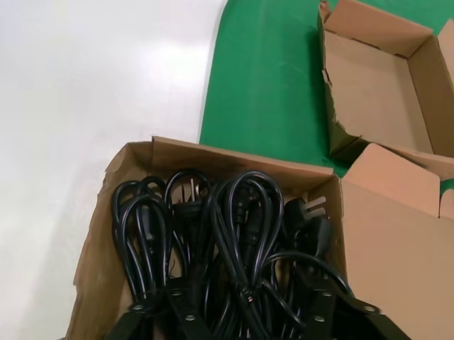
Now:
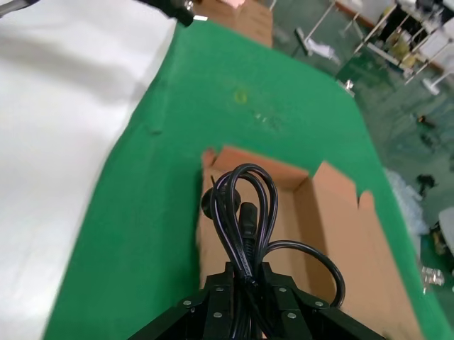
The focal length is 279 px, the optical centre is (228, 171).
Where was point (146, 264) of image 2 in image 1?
[273, 107]
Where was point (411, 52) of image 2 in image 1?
out of view
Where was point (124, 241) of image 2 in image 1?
[251, 86]
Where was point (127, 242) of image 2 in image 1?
[254, 87]
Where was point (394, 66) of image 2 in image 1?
out of view
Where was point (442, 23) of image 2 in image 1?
out of view
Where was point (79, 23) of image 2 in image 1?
out of view
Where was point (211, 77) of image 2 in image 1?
out of view
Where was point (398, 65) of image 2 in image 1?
out of view
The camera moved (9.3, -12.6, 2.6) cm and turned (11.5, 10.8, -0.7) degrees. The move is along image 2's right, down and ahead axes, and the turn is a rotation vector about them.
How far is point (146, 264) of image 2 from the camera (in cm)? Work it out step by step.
Same point in image 1: (273, 107)
Lens distortion: small
With the camera's turn undone = (273, 107) rotated by (-11.5, -10.8, 0.7) degrees = (220, 165)
Parallax in y = 165 - 264 = -99 px
Pixels from centre = 165 - 171 = -6 px
Depth = (focal length · move down - pixels from centre · move ahead) / parallax = (279 · (-12.6) - (-6) · 2.6) / (-99) = (-3515.4 - (-15.6)) / (-99) = -3499.8 / (-99) = 35.4 cm
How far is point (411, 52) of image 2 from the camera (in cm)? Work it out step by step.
Same point in image 1: out of view, so can't triangulate
Depth by eye ≈ 379.7 cm
